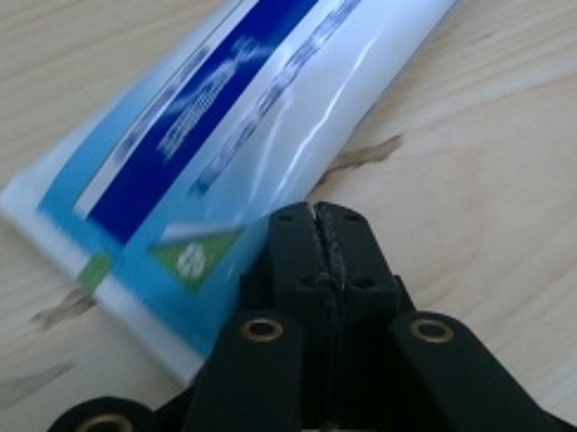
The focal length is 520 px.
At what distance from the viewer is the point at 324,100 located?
4.90 inches

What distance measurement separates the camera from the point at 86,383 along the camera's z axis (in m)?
0.11

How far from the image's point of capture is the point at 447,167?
4.93 inches

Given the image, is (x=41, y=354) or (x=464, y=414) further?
(x=41, y=354)

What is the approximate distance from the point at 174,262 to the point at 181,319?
0.55 inches

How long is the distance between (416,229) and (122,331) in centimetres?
7.0

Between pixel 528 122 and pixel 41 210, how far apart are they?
0.394 feet

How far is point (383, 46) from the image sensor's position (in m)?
0.13

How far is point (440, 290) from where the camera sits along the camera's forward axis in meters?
0.12

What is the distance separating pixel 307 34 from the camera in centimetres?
12.6

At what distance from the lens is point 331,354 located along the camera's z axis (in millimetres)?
78

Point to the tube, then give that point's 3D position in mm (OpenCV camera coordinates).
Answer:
(241, 105), at (-11, -26, 122)

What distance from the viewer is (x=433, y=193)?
123 millimetres

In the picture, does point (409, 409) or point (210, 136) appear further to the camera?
point (210, 136)

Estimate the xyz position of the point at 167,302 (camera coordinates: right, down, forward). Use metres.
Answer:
(-0.026, 0.019, 0.111)

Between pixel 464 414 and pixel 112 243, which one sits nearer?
pixel 464 414

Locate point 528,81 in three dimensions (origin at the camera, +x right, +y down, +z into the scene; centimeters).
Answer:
(6.2, -3.5, 13.4)

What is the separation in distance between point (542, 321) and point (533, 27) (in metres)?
0.08
